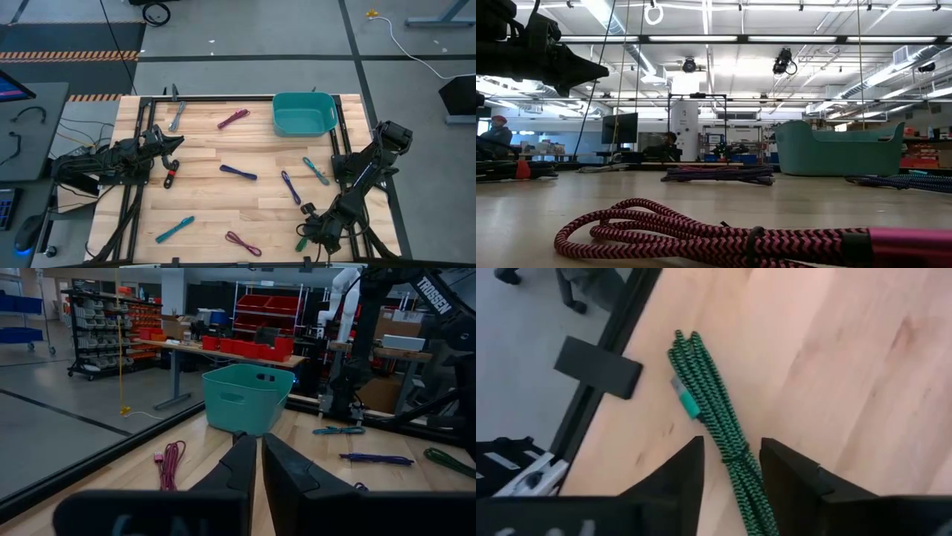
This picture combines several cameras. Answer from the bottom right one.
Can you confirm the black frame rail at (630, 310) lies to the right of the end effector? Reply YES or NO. NO
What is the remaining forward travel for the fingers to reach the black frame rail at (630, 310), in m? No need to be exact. roughly 0.07 m
